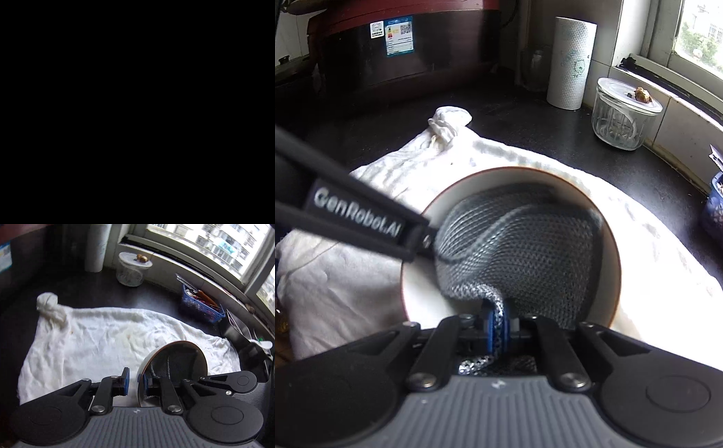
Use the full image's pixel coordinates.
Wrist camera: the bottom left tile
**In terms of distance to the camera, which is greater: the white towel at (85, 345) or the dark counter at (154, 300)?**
That's the dark counter.

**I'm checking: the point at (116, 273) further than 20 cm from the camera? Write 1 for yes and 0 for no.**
1

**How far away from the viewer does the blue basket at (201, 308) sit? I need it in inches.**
The blue basket at (201, 308) sits about 14.1 in away.

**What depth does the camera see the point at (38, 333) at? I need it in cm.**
Maybe 19.7 cm.

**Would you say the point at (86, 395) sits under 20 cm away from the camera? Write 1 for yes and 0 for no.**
1

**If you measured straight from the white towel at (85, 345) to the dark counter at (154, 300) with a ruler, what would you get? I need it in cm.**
It comes to 24.8 cm.

